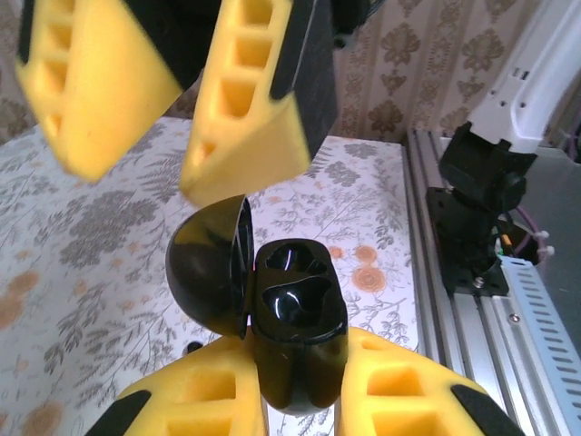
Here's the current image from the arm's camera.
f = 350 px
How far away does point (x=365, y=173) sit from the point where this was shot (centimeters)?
I'd estimate 58.9 cm.

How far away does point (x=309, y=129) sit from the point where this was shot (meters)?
I'd say 0.103 m.

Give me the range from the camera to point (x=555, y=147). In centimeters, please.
Point (x=555, y=147) sits about 67.8 cm away.

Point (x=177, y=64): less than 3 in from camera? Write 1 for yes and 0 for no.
0

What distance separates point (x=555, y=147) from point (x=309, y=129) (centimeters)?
Roughly 77.1 cm.

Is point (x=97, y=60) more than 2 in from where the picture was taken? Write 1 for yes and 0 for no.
1

